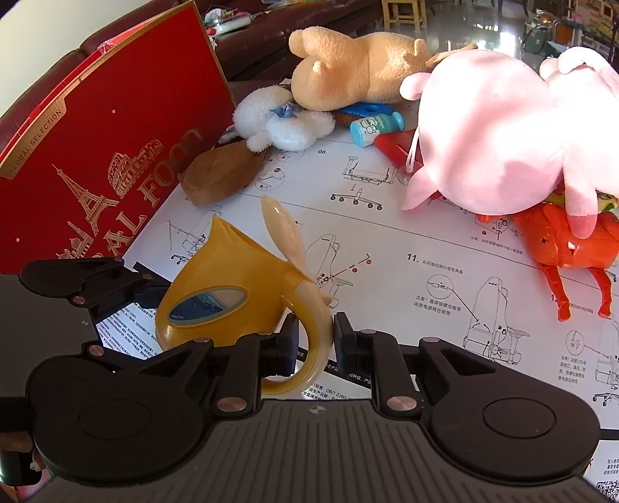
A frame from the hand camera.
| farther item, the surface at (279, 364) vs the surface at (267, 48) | surface at (267, 48) |
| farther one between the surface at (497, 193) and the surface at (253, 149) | surface at (253, 149) |
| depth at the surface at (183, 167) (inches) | 13.6 |
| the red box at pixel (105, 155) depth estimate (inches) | 9.3 |
